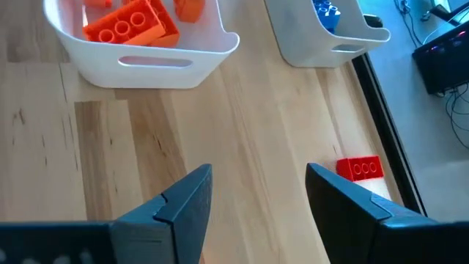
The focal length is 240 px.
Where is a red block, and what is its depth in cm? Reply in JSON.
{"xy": [357, 169], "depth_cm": 31.2}
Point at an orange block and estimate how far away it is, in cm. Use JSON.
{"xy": [194, 10], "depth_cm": 25.9}
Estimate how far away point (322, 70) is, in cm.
36.3
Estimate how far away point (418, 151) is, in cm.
186.8
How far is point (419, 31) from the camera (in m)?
2.42
